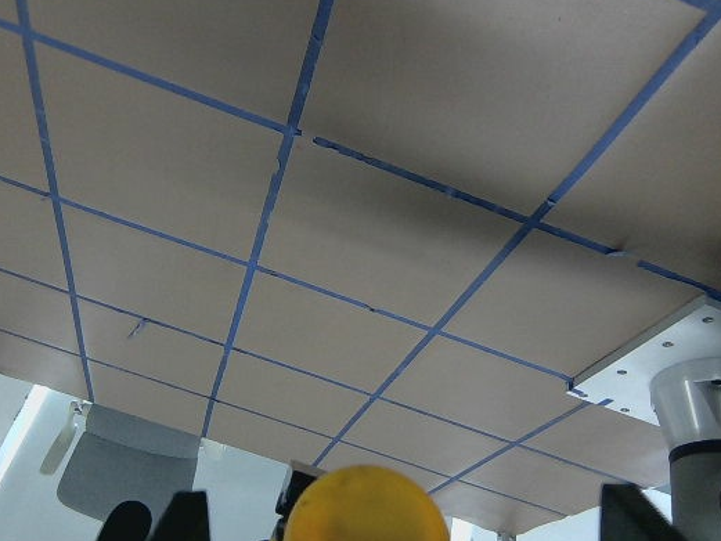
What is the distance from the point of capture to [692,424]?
688mm

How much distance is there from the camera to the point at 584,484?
1.113 metres

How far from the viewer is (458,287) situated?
713 mm

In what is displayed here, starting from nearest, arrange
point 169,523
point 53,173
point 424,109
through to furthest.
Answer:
1. point 169,523
2. point 424,109
3. point 53,173

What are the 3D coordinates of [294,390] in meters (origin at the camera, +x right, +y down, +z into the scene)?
(-0.109, 0.197, 1.050)

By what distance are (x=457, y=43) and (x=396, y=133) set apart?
10.4cm

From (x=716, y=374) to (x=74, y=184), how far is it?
73.2cm

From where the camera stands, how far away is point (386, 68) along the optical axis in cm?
49.5

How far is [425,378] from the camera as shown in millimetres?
910

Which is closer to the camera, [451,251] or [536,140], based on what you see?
[536,140]

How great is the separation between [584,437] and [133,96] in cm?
77.7

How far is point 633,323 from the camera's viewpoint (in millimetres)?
697

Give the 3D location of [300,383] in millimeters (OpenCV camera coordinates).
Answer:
(-95, 181, 1023)

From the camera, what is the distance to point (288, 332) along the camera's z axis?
888 mm

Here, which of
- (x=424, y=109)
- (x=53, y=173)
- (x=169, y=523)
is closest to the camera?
(x=169, y=523)

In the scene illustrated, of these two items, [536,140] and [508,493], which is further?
[508,493]

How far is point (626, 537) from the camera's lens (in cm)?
13.2

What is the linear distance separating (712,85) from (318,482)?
0.415 m

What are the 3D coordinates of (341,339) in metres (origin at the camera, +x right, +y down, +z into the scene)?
(-0.026, 0.094, 0.870)

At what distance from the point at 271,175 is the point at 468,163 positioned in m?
0.193

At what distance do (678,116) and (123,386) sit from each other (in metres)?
1.062

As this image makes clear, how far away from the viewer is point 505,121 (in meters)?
0.512

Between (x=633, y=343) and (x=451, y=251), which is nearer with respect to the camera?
(x=451, y=251)
